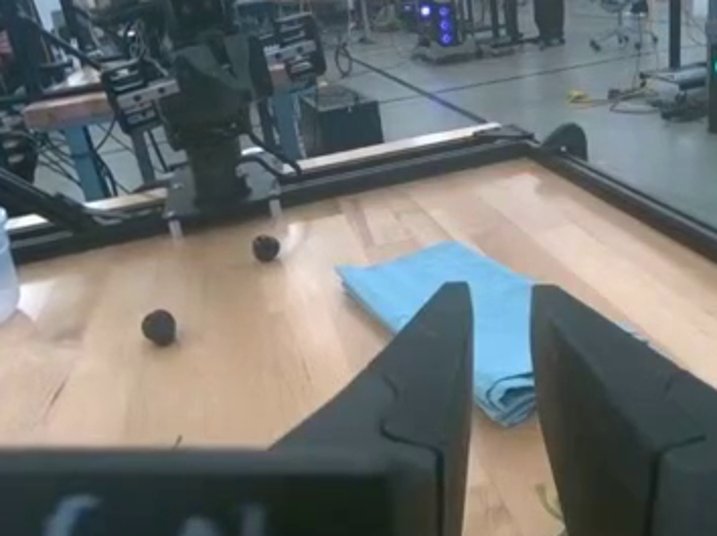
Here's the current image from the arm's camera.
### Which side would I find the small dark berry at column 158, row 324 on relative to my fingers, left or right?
left

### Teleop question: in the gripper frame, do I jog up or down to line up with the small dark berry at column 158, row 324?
down

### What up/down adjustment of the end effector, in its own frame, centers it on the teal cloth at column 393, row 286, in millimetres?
down by 174 mm

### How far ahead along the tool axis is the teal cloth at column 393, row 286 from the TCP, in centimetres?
roughly 35.7 cm

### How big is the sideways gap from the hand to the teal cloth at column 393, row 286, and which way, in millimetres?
left by 49 mm

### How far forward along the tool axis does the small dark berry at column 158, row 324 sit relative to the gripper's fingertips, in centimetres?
roughly 32.1 cm

